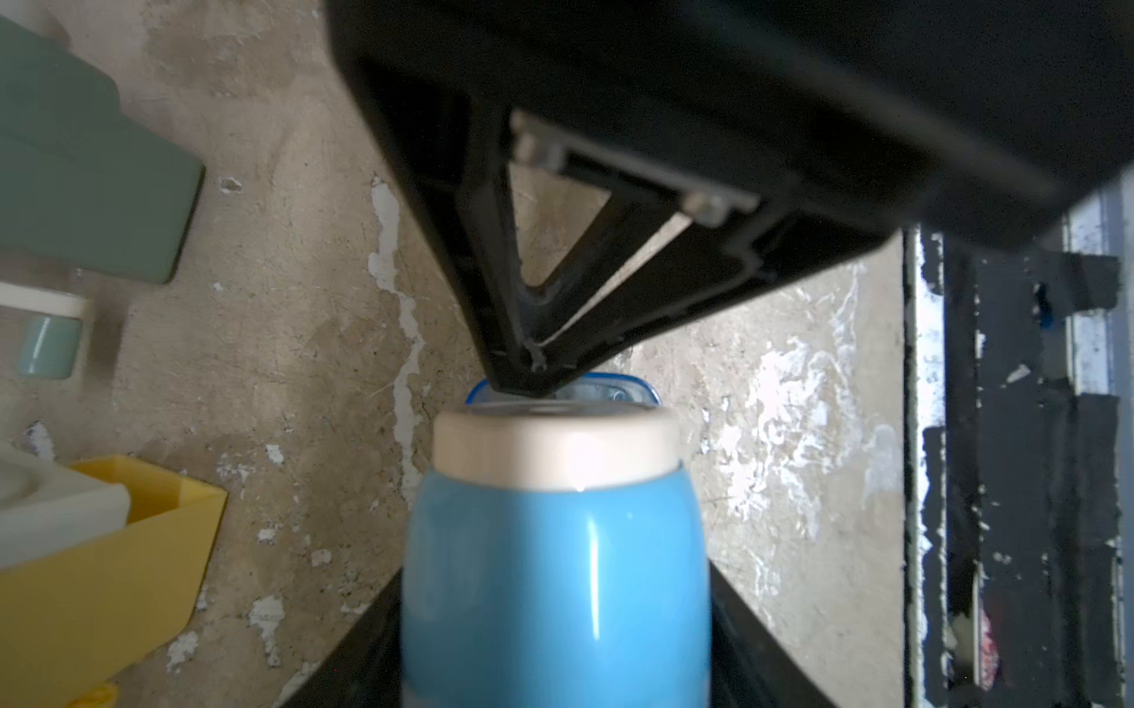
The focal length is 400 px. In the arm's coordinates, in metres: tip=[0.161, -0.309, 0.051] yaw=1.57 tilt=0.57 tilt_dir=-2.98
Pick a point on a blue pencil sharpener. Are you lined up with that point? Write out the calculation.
Blue pencil sharpener: pixel (556, 553)
Where the gripper would land: (563, 571)
Error right in the image ≈ 0.003 m
Error up in the image ≈ 0.021 m
Image right, in the arm's axes = (cos(yaw), sin(yaw)) = (cos(1.57), sin(1.57)) = (0.001, 1.000)
Image up, in the arm's axes = (-sin(yaw), cos(yaw)) = (-1.000, 0.001)
Move = error right × image right + error up × image up = 0.003 × (0.001, 1.000) + 0.021 × (-1.000, 0.001) = (-0.021, 0.003) m
Target = tip + move = (0.161, -0.309) + (-0.021, 0.003) = (0.140, -0.306) m
Distance to move = √((-0.021)² + 0.003²) = 0.021 m
Lined up (within 0.02 m)? 0.021 ≥ 0.02, so no
